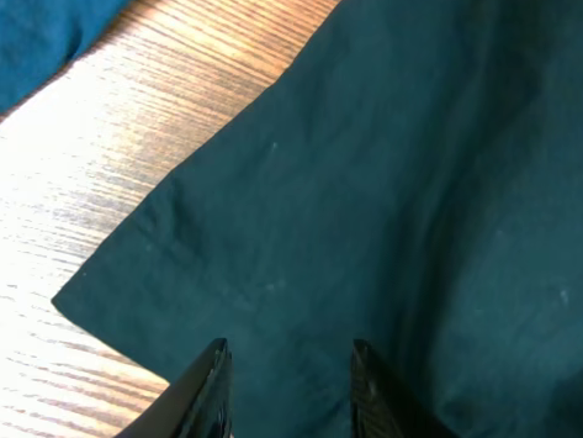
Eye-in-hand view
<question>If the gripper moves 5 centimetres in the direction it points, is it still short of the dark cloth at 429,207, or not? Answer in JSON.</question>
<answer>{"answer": true}</answer>
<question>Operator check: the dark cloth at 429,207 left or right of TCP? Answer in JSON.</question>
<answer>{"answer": "right"}</answer>
